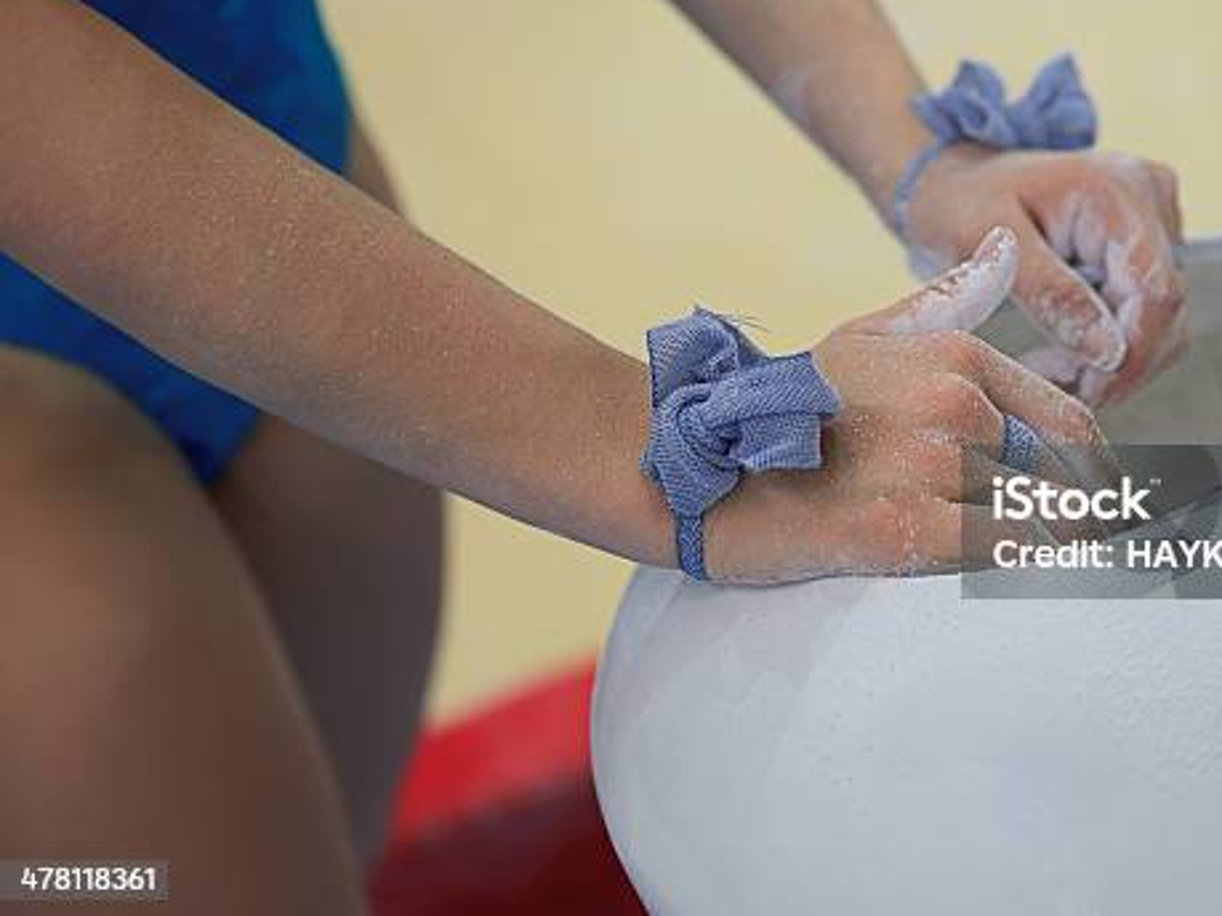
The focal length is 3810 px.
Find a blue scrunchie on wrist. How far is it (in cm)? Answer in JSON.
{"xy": [725, 419], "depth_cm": 115.0}
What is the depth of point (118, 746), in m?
1.33
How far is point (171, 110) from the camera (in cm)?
114.6
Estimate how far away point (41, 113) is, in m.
1.12
